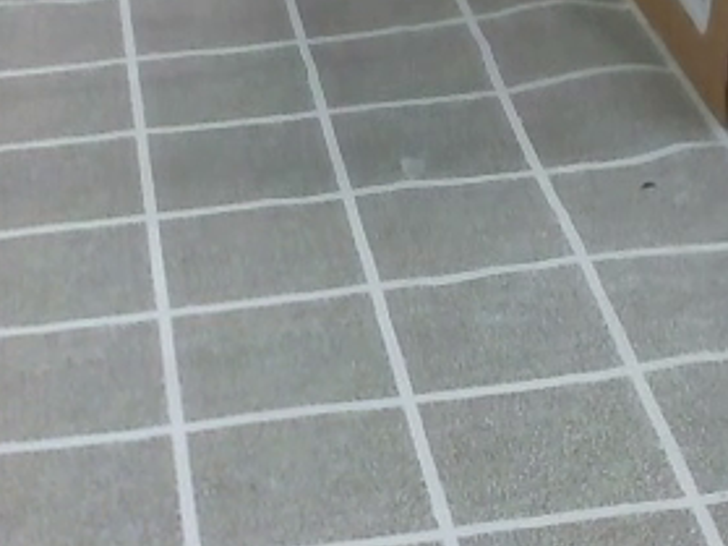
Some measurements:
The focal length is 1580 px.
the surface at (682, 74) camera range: 43.4 cm
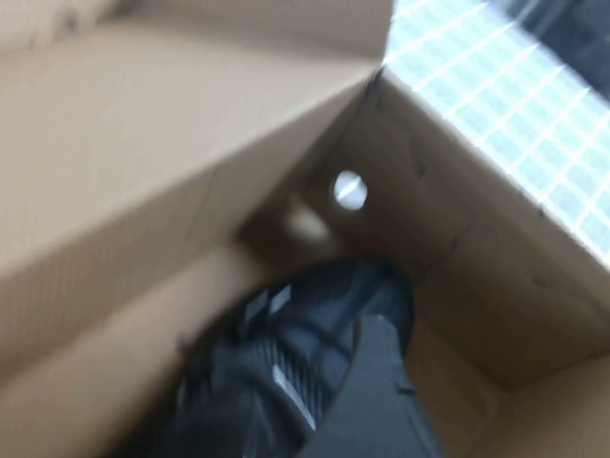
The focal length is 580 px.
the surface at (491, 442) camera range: 33.2 cm
